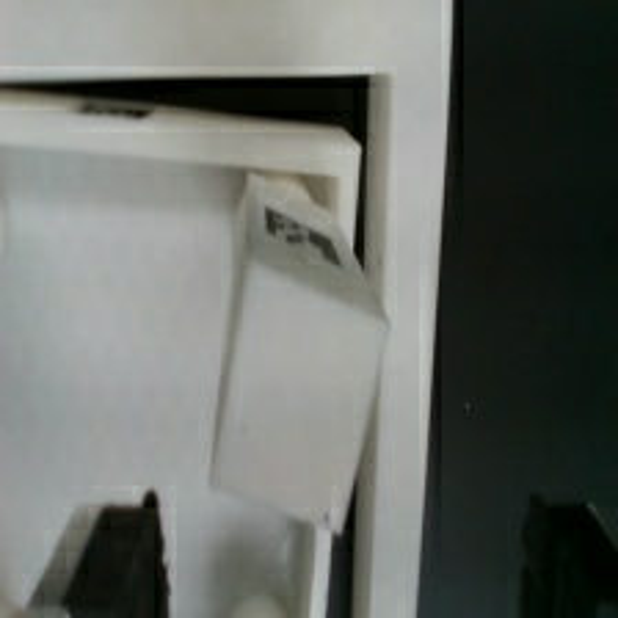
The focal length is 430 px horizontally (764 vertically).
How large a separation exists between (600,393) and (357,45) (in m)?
0.162

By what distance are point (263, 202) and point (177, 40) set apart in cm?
4.6

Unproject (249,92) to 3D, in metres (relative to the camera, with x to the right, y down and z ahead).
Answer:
(-0.024, -0.044, 0.162)

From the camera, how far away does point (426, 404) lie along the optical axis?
0.560 feet

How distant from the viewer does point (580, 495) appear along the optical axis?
0.224 meters

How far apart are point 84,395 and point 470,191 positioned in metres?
0.169

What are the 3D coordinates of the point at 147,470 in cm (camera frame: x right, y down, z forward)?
(-7.3, 4.1, 19.1)

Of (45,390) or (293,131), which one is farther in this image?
(45,390)

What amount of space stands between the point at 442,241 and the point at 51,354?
16.4cm

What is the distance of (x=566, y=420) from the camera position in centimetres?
21.5

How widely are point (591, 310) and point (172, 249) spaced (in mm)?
191

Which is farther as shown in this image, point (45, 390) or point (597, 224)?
point (597, 224)

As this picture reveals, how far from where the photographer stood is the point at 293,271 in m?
0.088

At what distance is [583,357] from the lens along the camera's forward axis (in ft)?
0.690

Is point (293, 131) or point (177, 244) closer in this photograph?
point (293, 131)

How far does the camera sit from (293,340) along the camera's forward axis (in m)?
0.087

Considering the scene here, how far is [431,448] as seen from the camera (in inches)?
8.14

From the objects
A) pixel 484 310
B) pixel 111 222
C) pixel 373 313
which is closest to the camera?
pixel 373 313

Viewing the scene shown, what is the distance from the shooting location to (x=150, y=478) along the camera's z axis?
19.2cm

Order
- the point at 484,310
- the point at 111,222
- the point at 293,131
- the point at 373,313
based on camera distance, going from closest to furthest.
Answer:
the point at 373,313 < the point at 293,131 < the point at 111,222 < the point at 484,310

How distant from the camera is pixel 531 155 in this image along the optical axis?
0.620 feet

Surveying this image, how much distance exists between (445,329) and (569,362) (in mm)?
65

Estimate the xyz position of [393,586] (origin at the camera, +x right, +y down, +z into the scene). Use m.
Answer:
(0.034, 0.067, 0.184)
